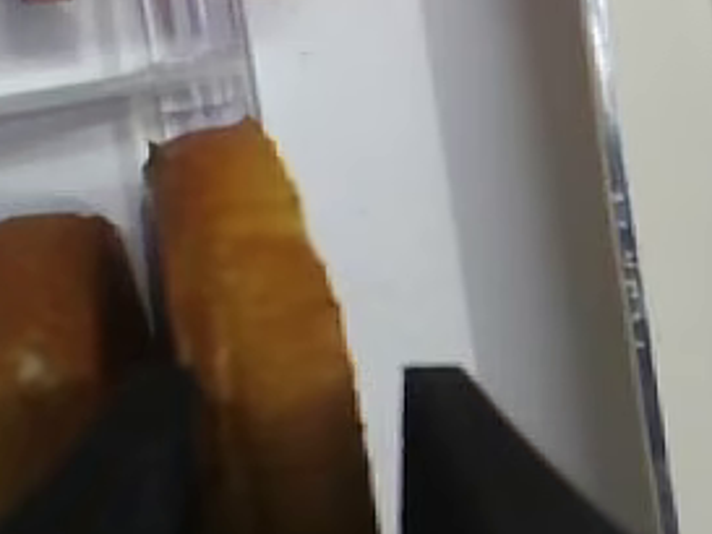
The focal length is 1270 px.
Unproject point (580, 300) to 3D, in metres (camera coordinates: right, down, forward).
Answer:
(0.040, 0.006, 0.232)

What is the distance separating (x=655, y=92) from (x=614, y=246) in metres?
0.03

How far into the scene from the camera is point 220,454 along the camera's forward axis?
4.69 inches

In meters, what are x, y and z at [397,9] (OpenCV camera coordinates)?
(0.007, -0.045, 0.222)

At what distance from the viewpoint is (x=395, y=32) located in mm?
222

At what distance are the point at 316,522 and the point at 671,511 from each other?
0.13 meters

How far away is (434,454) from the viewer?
0.10m

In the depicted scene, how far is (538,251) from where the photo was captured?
0.23 m

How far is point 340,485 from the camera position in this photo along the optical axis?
0.12 meters

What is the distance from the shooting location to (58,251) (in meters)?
0.14

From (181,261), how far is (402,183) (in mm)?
98

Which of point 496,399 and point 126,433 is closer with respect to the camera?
point 126,433

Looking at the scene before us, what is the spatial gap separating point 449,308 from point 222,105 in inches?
2.12

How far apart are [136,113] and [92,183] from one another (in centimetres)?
1.4

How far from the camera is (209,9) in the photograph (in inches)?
8.52

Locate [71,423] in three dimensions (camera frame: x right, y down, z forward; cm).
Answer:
(-2.9, 1.6, 13.2)

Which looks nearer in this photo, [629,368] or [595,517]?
[595,517]

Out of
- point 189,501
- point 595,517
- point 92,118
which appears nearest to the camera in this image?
point 595,517

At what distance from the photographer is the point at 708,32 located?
0.23 m

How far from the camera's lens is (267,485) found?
118 millimetres

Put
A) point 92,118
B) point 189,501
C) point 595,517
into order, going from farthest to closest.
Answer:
point 92,118 → point 189,501 → point 595,517

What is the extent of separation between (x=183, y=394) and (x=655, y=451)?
0.460 ft

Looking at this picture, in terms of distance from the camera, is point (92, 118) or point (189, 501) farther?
point (92, 118)
